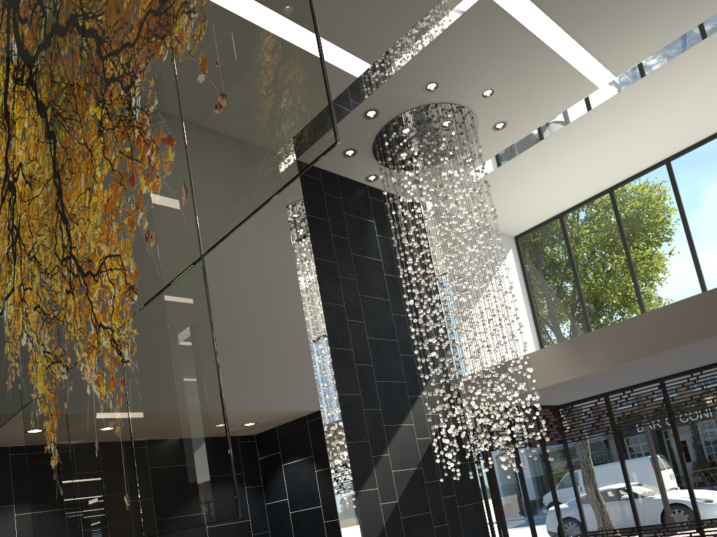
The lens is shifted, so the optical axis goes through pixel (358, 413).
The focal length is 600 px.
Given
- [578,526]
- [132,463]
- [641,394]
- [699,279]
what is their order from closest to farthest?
[132,463] → [699,279] → [641,394] → [578,526]

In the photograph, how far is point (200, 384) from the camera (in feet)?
4.32

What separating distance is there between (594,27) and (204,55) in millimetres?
6278

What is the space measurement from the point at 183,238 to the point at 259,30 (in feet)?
1.48

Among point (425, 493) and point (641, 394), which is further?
point (641, 394)

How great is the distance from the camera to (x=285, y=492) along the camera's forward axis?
710 centimetres

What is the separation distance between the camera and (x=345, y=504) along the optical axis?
655 centimetres

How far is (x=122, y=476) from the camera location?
63.6 inches

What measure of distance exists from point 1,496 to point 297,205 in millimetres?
4423

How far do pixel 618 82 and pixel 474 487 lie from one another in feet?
17.0

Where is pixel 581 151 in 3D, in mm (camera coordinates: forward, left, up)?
(8320, -3073, 3615)

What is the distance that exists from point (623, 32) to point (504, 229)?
4297 millimetres

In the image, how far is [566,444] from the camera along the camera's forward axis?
1014 cm

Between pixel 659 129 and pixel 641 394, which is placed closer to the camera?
pixel 659 129

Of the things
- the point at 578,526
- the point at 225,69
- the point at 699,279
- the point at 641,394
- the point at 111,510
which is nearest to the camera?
the point at 225,69

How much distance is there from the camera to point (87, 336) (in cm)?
178

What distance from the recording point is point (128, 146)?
156 centimetres

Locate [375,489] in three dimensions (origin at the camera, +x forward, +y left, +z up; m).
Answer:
(6.91, -0.20, -0.88)

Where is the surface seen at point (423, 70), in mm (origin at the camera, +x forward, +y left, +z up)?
(6219, -674, 3532)

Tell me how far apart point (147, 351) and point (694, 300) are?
6.70 m

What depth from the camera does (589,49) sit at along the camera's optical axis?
6337 mm

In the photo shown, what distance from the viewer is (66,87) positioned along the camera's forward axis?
1878 mm

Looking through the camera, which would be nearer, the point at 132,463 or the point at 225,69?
the point at 225,69
